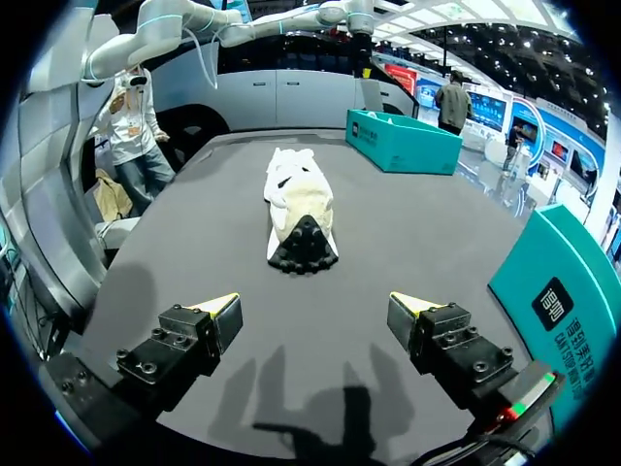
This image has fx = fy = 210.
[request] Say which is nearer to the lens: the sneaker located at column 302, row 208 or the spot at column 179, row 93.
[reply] Going with the sneaker located at column 302, row 208.
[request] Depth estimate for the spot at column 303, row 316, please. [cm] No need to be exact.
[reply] I'd estimate 20 cm.
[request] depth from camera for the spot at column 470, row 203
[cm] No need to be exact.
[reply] It's roughly 44 cm from the lens.
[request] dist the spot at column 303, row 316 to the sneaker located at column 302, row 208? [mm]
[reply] The distance is about 116 mm.
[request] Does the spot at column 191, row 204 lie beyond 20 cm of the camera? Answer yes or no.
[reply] Yes.
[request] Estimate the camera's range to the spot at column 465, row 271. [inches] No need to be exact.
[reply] It's 10 in away.
